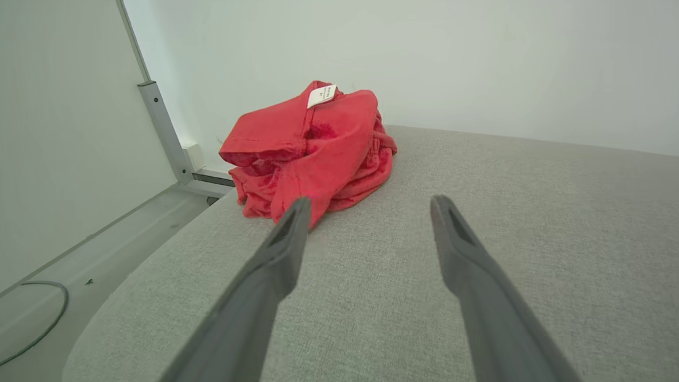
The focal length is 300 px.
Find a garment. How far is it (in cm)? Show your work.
Position in the image: (308, 149)
Endpoints: (284, 101), (336, 210)
Apparent size = √((336 - 284)² + (210 - 101)²) = 121 px
Physical size ≈ 13.6 cm
Depth = focal length × physical size / apparent size = 300 × 13.6 / 121 = 33.7 cm
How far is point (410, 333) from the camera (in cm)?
21.0
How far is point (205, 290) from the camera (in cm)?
25.0
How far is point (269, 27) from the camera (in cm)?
69.9
